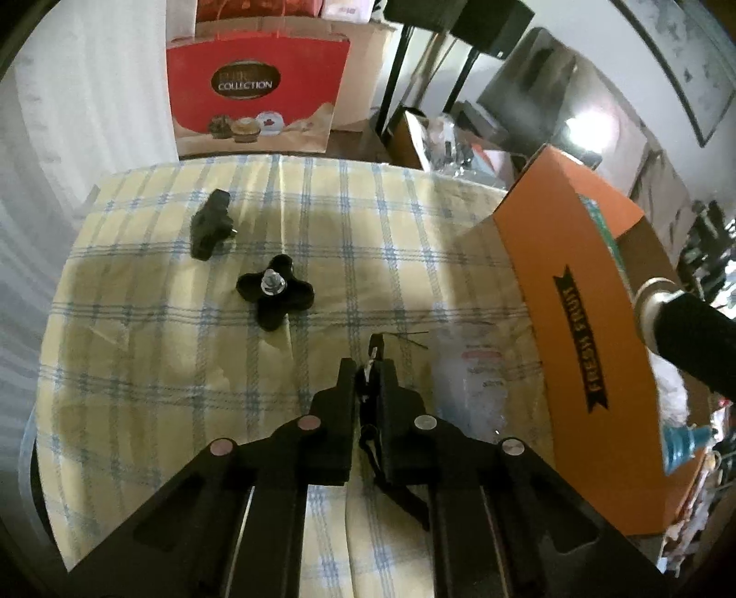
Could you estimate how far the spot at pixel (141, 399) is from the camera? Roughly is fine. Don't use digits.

Eleven centimetres.

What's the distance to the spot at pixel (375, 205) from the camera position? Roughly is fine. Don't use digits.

Twenty-one centimetres.

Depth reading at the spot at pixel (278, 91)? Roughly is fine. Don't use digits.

Thirty-six centimetres.

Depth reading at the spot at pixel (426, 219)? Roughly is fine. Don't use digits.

Twenty-two centimetres.

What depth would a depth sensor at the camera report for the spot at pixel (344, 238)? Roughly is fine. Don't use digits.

Nineteen centimetres.

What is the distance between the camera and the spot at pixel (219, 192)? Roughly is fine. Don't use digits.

Fifteen centimetres.

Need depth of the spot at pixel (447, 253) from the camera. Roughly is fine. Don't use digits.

Twenty-one centimetres.

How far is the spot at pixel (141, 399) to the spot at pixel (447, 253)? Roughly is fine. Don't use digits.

Twenty-two centimetres.

